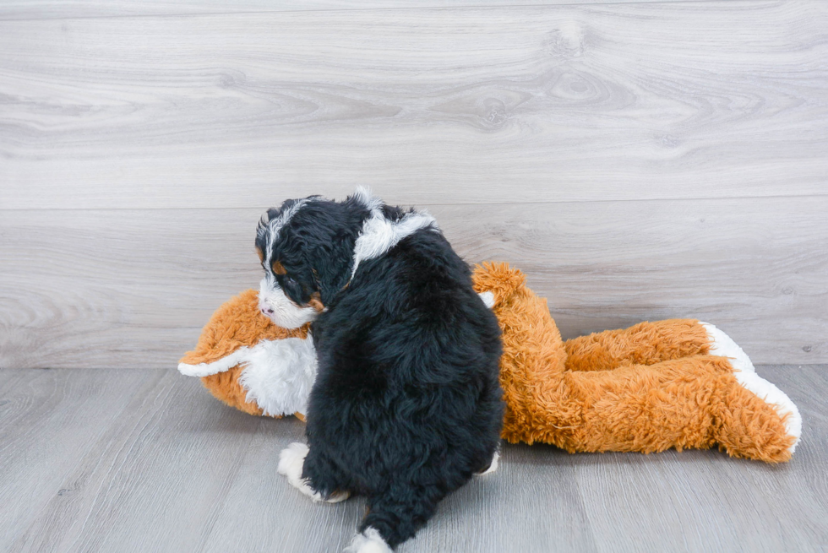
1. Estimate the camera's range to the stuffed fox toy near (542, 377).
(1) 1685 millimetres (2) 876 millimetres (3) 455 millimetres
(2) 876 millimetres
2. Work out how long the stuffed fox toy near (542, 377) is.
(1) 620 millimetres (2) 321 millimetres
(1) 620 millimetres
